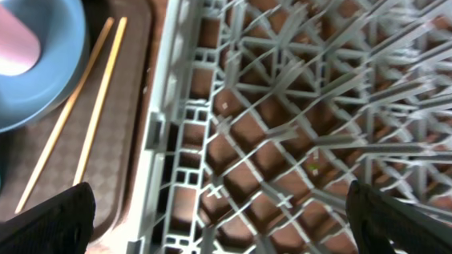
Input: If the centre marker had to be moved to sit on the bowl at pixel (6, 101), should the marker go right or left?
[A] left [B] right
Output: A
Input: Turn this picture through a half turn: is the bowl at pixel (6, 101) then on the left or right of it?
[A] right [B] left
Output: A
